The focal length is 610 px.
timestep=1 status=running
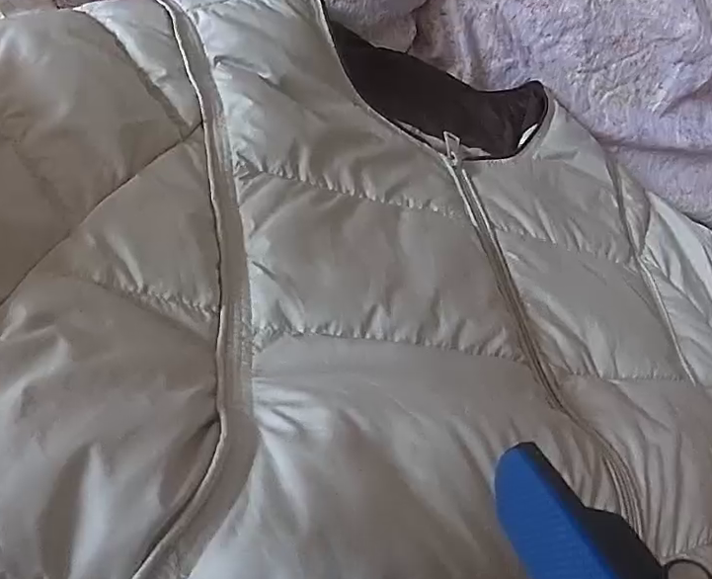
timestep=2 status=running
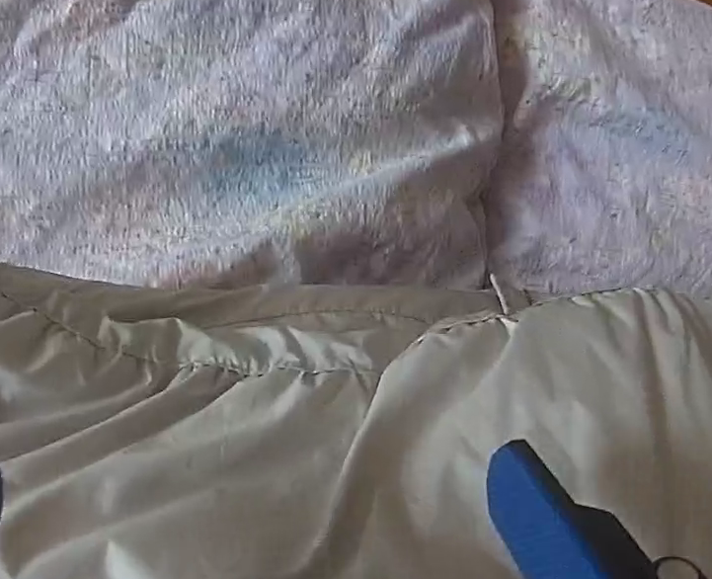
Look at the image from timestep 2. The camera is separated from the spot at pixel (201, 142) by 0.273 m.
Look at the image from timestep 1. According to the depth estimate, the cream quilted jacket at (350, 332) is 0.224 m from the camera.
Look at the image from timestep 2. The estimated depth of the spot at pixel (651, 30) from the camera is 0.384 m.
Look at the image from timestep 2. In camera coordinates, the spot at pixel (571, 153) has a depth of 0.376 m.
